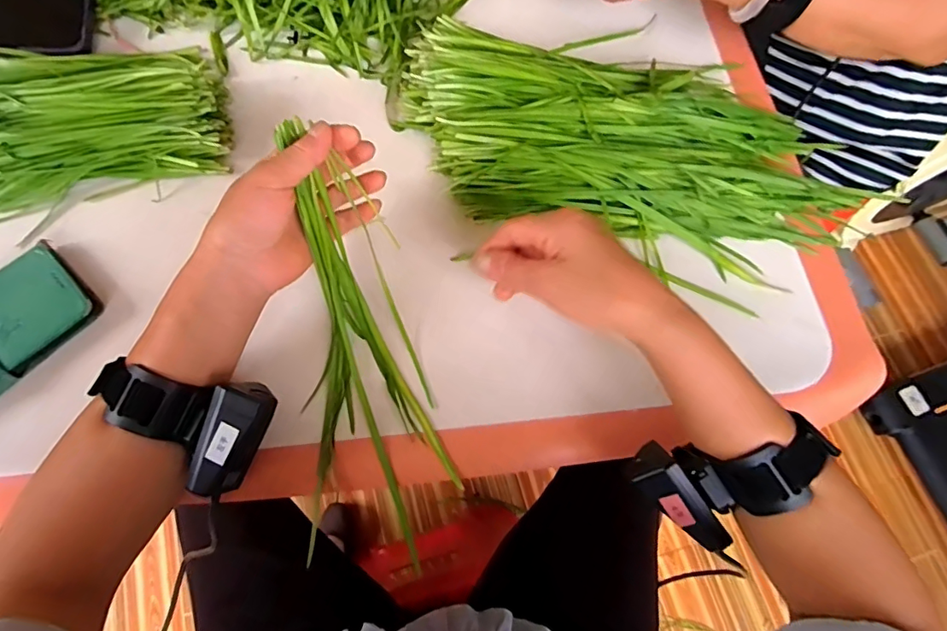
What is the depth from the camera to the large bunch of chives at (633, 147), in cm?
41.4
